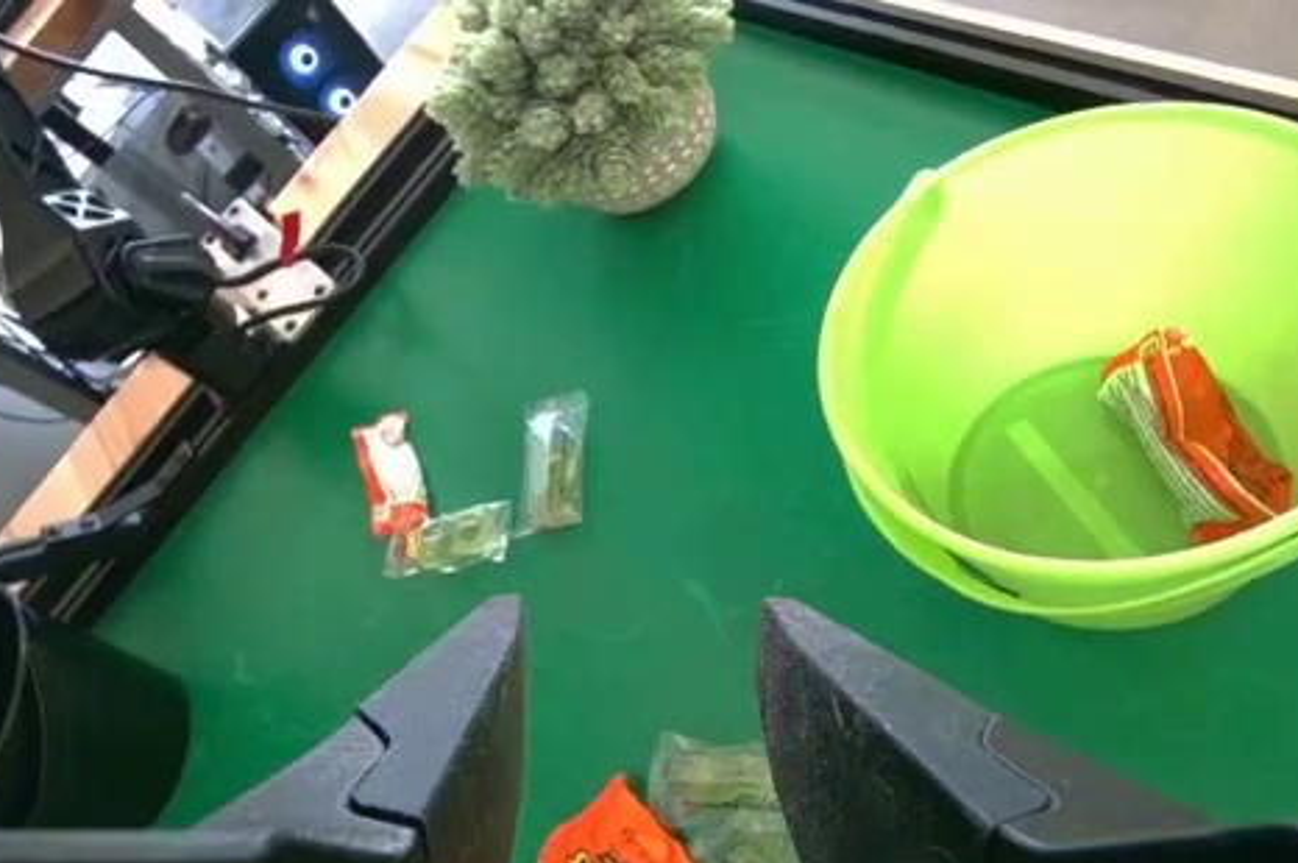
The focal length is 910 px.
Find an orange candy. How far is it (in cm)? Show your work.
Pixel: (1199, 432)
Opposite edges: (1153, 461), (1236, 410)
Size in pixels = √((1236 − 1153)² + (461 − 410)²) = 97 px
Actual size ≈ 3.4 cm
Depth = focal length × actual size / size in pixels = 910 × 3.4 / 97 = 31.9 cm
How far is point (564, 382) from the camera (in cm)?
49.4
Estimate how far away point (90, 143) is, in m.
2.42
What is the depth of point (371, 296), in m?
0.62
